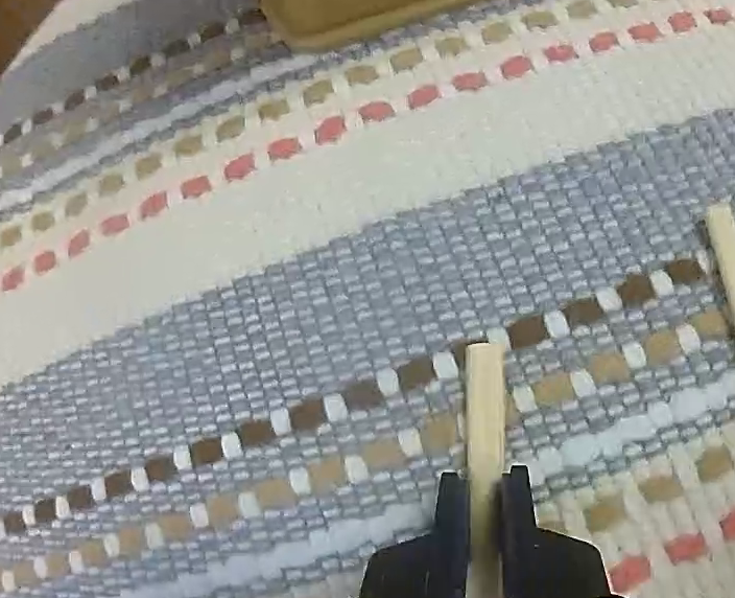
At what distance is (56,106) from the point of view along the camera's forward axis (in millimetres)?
195

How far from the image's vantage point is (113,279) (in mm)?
165

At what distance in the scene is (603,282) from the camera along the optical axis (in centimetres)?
13.6

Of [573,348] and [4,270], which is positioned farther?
[4,270]

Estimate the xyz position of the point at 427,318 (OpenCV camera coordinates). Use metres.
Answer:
(0.013, 0.004, 0.142)

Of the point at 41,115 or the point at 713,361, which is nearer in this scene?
the point at 713,361

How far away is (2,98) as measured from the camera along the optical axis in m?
0.206

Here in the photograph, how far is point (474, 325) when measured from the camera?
13.9cm

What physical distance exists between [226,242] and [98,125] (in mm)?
70

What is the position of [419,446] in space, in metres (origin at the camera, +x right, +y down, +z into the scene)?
(0.011, 0.031, 0.133)

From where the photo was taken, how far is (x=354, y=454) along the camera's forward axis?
0.136m

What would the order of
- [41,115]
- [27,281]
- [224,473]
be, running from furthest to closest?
[41,115] → [27,281] → [224,473]

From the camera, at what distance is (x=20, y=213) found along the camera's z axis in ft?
0.599

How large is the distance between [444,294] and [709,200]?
0.068m

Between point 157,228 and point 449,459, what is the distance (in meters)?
0.098

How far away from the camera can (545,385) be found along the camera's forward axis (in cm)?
13.1

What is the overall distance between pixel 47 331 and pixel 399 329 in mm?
100

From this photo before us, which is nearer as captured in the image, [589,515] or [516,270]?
[589,515]

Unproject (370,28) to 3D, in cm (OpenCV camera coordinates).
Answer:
(-0.2, -7.6, 17.1)

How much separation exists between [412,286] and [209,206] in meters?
0.060

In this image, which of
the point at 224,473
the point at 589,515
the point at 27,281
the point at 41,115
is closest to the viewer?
the point at 589,515

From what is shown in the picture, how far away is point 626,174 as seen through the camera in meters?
0.144

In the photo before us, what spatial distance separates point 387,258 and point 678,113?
84mm
